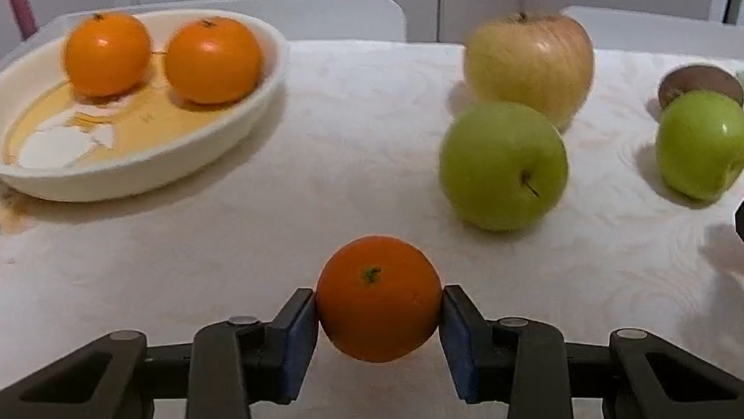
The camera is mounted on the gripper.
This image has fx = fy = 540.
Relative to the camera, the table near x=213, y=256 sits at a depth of 0.22 meters.
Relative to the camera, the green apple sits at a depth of 0.22 meters.
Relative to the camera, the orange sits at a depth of 0.13 meters.
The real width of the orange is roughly 0.03 meters.
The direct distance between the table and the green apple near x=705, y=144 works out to 0.23 meters.
